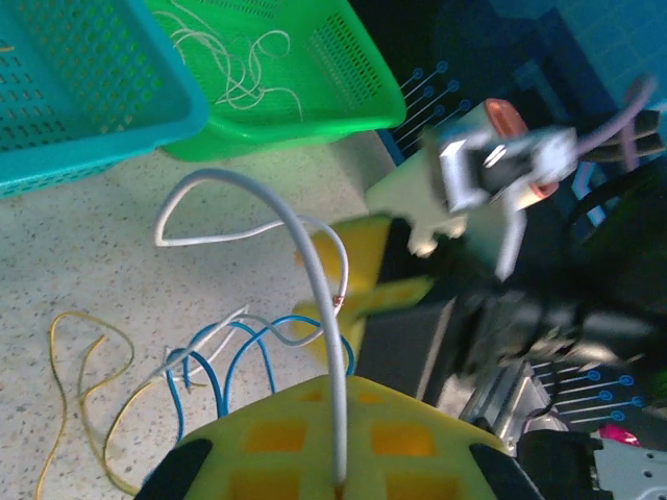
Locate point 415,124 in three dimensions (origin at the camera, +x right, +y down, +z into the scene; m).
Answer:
(0.143, -0.218, 0.707)

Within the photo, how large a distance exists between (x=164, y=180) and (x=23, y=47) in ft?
0.471

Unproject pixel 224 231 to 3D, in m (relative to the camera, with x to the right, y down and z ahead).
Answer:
(-0.104, -0.017, 0.389)

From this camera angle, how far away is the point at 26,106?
1.004ft

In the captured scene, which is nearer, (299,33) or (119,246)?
(119,246)

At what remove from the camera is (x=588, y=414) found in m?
0.663

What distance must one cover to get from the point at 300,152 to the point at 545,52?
37.9 centimetres

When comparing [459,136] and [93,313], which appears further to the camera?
[93,313]

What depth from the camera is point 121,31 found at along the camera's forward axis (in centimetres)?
29.0

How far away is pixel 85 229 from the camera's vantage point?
304mm

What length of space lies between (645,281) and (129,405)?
31.2cm

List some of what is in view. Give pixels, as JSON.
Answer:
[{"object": "blue cables", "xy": [217, 386]}, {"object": "white cable", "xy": [313, 250]}]

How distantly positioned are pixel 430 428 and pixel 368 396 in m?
0.015

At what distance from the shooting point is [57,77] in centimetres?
32.4

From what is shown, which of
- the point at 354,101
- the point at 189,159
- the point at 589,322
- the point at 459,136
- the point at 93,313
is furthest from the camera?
the point at 354,101

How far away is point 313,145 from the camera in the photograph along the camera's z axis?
1.792ft

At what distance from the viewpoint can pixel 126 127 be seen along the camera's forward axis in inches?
12.30

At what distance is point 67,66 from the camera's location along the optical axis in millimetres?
318
